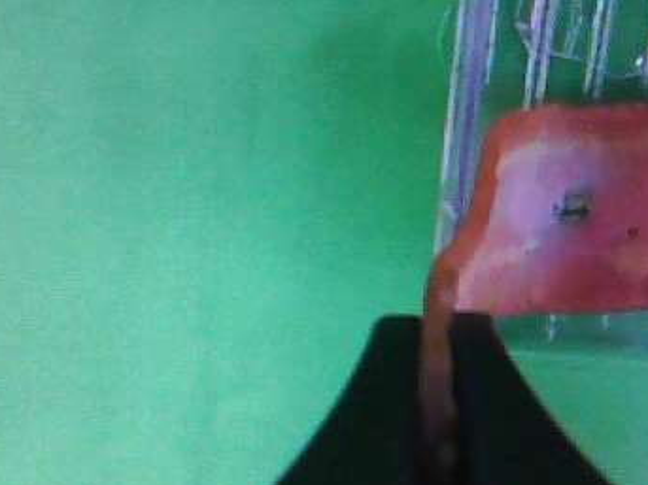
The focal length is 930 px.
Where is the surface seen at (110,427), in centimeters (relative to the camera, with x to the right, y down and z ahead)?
(-4.6, 4.0, 21.7)

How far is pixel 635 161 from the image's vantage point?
0.560ft

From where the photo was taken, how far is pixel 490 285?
18.1cm

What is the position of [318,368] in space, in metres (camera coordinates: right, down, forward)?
(-0.001, 0.027, 0.205)

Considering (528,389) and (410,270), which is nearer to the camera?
(528,389)

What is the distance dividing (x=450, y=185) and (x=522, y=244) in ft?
0.060

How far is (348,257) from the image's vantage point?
7.58 inches

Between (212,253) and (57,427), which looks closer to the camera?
(212,253)

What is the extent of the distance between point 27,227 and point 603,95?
0.117m

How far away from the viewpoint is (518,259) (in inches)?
7.06

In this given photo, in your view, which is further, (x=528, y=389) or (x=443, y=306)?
(x=443, y=306)

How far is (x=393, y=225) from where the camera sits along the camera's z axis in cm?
18.8

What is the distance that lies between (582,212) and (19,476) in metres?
0.138

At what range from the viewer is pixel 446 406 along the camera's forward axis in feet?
0.324

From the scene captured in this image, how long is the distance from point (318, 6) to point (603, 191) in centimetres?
6.4

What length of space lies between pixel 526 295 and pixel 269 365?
58 mm

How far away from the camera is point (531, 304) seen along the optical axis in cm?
18.3

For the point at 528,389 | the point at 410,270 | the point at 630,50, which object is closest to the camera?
the point at 528,389

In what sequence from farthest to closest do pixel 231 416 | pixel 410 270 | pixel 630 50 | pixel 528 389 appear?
pixel 231 416 → pixel 410 270 → pixel 630 50 → pixel 528 389

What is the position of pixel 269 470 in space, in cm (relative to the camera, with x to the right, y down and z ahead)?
(-1.2, 5.0, 21.8)

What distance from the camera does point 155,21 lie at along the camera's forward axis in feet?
0.573

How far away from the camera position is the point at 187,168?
0.615 ft
